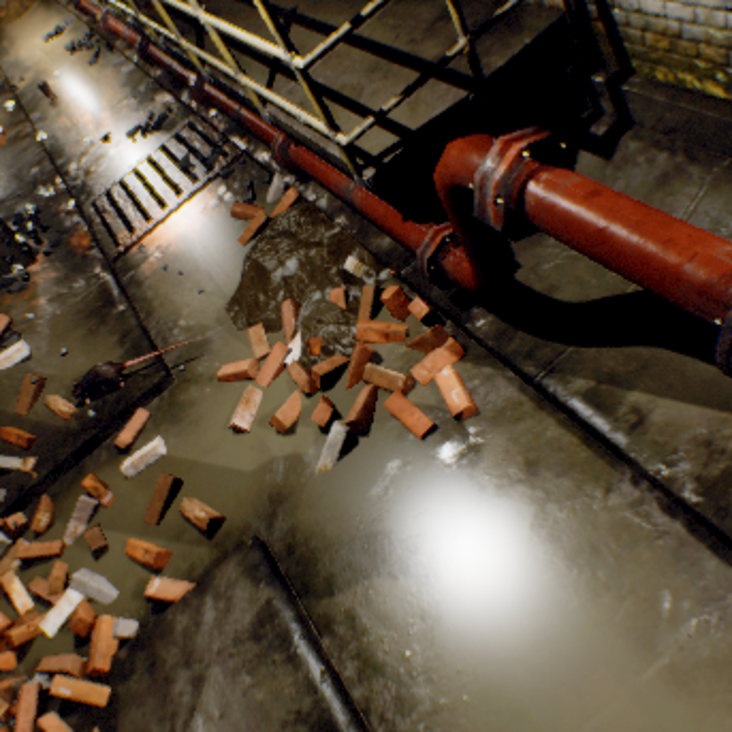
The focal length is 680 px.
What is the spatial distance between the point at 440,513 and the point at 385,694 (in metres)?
0.88

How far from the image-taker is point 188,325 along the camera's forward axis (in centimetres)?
528

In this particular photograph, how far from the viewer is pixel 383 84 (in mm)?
4139

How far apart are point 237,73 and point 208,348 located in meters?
1.93

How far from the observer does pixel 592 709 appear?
2.76 metres

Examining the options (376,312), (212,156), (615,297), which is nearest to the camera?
(615,297)

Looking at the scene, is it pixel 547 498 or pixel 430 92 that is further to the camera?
pixel 430 92

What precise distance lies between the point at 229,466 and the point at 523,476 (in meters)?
1.84

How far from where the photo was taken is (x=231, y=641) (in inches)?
134

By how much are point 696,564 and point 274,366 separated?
2673 mm

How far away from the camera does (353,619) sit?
3.36m

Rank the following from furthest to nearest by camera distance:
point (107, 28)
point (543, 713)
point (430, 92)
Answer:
1. point (107, 28)
2. point (430, 92)
3. point (543, 713)

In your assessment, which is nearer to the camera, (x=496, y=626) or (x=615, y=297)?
(x=496, y=626)

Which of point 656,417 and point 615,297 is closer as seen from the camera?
point 656,417

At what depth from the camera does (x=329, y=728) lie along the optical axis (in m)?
2.99

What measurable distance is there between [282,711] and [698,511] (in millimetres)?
1997

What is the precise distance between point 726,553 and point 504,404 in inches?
48.2

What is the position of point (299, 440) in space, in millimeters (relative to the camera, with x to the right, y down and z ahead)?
(-416, 450, 4145)

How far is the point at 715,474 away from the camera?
9.62 feet

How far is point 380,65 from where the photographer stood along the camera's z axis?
4283 millimetres

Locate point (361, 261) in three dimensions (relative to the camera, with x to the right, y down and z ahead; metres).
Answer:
(-0.04, -0.73, 4.75)

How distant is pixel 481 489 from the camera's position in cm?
348

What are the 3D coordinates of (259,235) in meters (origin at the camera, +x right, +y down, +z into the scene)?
(-0.90, -1.08, 5.57)
